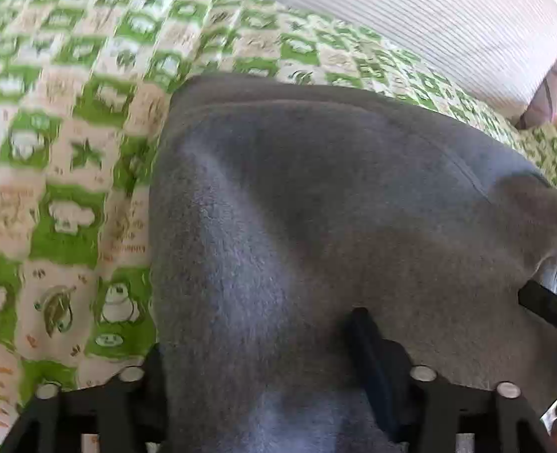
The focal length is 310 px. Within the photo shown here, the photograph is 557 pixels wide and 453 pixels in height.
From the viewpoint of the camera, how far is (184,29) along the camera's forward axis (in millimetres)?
223

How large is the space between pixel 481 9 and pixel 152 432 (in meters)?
0.634

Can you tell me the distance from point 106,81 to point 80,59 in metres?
0.034

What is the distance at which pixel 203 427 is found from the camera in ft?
0.233

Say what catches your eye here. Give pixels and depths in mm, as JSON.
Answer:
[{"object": "green-and-white checked cartoon-print bedsheet", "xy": [31, 146], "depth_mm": 127}, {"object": "grey fleece pants", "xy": [306, 222], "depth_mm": 122}]

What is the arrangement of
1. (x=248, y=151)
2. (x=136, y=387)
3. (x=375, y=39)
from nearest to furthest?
(x=136, y=387), (x=248, y=151), (x=375, y=39)

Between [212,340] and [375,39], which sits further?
[375,39]

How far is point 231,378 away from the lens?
0.082 meters

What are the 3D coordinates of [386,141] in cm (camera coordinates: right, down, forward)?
(5.1, -4.0, 13.5)

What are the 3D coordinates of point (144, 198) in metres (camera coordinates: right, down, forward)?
(-0.073, -0.015, 0.155)

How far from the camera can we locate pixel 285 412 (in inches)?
3.31

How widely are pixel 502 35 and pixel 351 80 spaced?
43.1cm

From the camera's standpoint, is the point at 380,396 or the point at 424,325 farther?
the point at 424,325

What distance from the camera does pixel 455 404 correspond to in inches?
2.35

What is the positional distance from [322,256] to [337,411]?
5.9 cm

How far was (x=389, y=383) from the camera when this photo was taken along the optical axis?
0.073 metres

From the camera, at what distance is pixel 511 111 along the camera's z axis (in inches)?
19.88

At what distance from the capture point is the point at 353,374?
9.7cm
